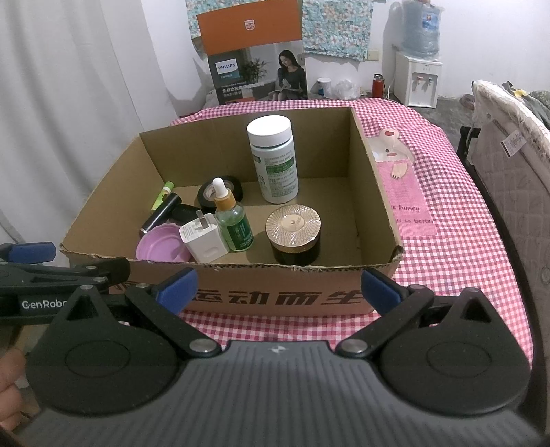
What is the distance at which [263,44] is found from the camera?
988 mm

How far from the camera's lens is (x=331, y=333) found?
0.229m

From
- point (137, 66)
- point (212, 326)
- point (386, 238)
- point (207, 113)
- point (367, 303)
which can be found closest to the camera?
point (386, 238)

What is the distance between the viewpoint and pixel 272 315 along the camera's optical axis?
24.3cm

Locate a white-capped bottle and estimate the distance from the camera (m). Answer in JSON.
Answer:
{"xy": [273, 162], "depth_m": 0.305}

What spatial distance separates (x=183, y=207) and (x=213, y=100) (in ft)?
4.420

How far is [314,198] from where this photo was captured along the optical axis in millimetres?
357

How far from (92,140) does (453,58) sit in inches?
94.73

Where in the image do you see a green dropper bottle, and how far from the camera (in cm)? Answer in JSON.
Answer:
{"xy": [234, 220], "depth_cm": 27.4}

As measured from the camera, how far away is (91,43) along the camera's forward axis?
34.01 inches

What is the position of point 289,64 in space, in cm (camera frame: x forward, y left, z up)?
(106.5, -5.1, 69.4)

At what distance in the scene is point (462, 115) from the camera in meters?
1.408

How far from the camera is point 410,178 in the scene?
1.187ft

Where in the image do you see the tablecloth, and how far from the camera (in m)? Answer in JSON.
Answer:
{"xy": [457, 248], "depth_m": 0.267}

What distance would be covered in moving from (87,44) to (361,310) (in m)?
1.577

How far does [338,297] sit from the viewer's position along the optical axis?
197 mm

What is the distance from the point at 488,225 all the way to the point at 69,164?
151.5 centimetres

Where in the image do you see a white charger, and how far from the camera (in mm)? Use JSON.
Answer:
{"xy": [205, 241], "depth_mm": 281}

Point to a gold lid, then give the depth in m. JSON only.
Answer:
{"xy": [294, 234], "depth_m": 0.266}

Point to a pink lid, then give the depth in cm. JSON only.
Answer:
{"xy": [162, 246], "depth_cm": 32.7}

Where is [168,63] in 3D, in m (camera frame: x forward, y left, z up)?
(1.258, 0.667, 0.899)

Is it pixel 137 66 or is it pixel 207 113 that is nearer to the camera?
pixel 207 113

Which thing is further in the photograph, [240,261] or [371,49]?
[371,49]
